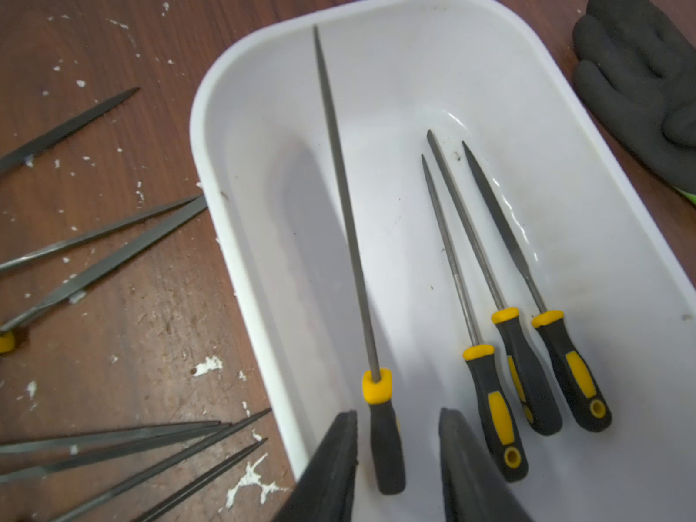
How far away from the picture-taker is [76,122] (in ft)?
0.689

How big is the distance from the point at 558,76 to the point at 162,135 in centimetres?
23.3

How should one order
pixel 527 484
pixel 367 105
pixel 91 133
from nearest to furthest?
pixel 527 484
pixel 367 105
pixel 91 133

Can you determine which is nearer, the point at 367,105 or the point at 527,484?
the point at 527,484

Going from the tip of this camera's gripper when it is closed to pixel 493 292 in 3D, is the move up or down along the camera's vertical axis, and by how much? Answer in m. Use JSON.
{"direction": "up", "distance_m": 0.034}

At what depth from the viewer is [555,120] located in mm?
127

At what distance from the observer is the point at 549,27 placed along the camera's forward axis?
0.748 feet

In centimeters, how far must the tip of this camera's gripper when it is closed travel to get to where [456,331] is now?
8.7

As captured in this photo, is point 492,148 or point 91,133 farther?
point 91,133

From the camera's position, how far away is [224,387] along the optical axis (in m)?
0.166

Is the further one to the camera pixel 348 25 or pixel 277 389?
pixel 348 25

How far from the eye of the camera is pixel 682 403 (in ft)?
0.339

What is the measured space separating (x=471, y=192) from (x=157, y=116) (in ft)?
0.702

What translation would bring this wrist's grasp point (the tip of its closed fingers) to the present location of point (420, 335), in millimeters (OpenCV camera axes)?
(30, -11, 70)

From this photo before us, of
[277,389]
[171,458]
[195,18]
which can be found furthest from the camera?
[195,18]

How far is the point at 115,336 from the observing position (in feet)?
0.575

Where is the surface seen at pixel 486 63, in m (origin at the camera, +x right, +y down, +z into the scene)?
(0.074, -0.098, 0.148)

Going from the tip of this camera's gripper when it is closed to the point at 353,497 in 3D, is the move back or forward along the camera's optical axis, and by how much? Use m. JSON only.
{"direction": "back", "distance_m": 0.030}

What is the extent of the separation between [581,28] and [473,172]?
14.9 centimetres

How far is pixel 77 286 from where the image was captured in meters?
0.181

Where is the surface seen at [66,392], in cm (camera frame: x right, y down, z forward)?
(-14.2, 6.2, 16.9)

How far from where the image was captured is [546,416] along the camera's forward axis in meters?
0.134

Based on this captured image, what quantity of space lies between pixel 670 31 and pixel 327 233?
0.973ft

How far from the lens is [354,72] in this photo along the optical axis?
164 millimetres

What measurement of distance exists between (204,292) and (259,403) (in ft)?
0.218

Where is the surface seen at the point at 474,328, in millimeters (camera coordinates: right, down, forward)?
(75, 37, 163)

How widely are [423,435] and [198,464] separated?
11.4cm
